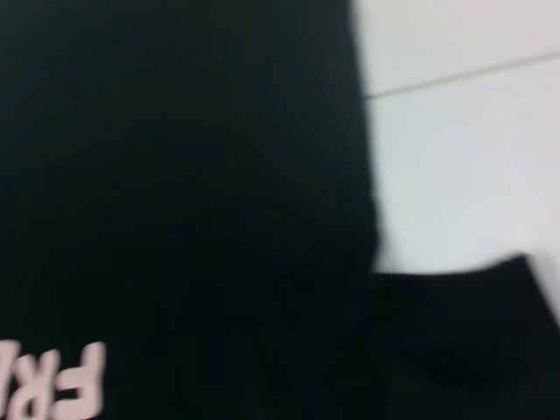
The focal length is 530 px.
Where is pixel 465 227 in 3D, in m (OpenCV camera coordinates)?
(0.097, 0.009, 0.289)

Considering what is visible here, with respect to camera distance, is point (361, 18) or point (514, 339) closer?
point (514, 339)

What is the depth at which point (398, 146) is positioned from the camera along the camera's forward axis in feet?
1.092

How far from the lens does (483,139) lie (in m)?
0.312

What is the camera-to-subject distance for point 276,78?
40.2 centimetres

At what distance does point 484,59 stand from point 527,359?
0.192m

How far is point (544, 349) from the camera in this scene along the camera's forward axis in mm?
245

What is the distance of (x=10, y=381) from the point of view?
361 millimetres

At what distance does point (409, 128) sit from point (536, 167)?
0.079 meters

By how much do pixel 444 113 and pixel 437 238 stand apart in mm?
87

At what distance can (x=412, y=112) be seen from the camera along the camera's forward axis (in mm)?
342

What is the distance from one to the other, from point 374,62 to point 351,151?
0.248 feet

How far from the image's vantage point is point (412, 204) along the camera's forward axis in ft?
1.013

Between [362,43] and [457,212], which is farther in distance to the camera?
[362,43]

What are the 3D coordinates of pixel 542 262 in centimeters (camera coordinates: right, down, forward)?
(12.7, 2.5, 26.4)

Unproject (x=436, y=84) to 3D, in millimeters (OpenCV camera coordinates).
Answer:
(97, -82, 344)

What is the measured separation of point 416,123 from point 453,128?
0.024 m

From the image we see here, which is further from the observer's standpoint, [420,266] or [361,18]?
[361,18]

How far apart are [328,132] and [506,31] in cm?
13.1

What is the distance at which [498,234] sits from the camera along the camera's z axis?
0.279 meters

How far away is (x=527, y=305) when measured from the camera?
0.843 feet
